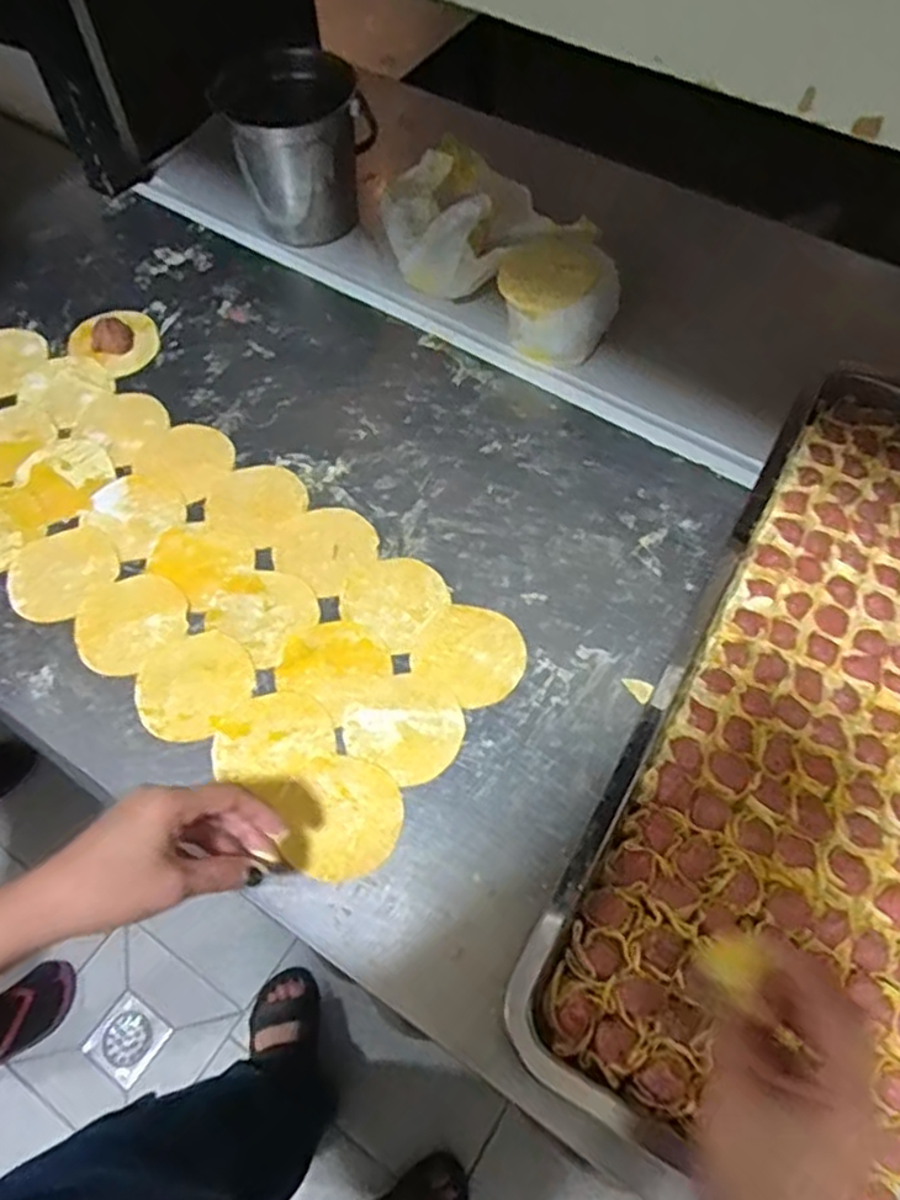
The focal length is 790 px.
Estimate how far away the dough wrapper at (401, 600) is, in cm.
61.4
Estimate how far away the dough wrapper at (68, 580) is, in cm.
62.7
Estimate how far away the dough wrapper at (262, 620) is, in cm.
60.9
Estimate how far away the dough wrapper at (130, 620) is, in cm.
60.6
